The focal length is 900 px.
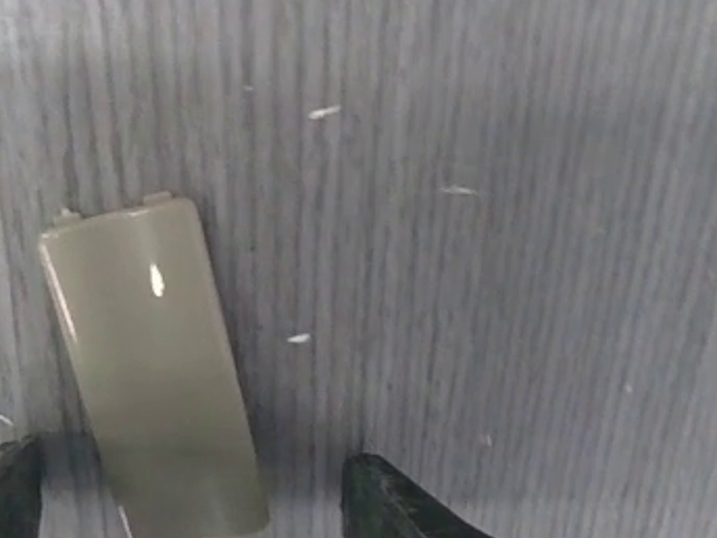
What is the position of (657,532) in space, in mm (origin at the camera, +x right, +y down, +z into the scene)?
(52, 47, 165)

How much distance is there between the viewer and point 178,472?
138mm

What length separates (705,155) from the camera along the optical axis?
138 millimetres

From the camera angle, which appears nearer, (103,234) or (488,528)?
(103,234)

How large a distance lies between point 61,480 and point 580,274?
0.089 metres

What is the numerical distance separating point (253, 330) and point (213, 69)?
0.039 meters

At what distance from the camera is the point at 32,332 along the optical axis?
0.133m

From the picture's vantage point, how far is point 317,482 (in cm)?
15.1

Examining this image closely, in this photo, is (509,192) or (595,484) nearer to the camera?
(509,192)

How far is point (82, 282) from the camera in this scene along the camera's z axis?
0.415 ft

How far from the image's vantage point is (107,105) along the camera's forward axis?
12.3 cm

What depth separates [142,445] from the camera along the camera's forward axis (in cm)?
13.6

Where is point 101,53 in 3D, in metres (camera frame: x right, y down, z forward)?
(-0.035, -0.029, 0.120)

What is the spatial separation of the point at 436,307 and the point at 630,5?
0.158 ft

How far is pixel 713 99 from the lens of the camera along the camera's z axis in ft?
0.444

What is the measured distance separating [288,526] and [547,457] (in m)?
0.045

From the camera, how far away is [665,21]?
13.0 centimetres

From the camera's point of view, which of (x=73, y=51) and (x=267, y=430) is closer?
(x=73, y=51)

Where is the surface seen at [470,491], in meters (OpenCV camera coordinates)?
(0.018, 0.038, 0.156)

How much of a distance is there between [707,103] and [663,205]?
1.5 centimetres
